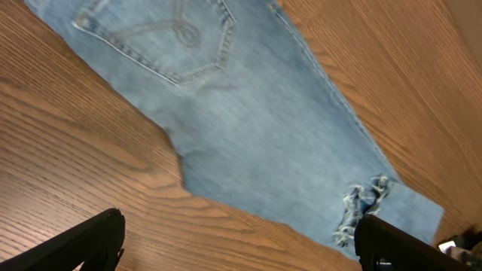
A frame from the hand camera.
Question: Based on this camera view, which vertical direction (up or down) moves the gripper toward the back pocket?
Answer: up

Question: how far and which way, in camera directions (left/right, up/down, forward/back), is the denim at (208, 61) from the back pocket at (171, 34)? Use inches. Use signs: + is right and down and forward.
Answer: (1.6, 1.0, 0.8)

